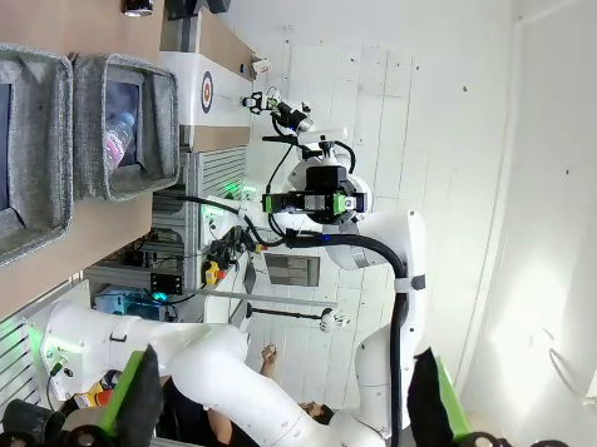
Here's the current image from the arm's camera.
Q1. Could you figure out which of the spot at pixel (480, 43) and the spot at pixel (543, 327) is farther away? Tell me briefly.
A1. Looks like the spot at pixel (480, 43).

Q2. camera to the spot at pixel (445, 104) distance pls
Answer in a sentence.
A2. The camera is 3.18 metres from the spot at pixel (445, 104).

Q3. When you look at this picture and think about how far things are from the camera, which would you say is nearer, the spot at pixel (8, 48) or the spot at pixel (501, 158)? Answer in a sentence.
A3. It's the spot at pixel (8, 48).

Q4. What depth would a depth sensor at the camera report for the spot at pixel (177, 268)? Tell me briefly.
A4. Maybe 1.96 metres.

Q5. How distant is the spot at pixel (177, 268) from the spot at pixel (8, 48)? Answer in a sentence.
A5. My estimate is 1.67 metres.

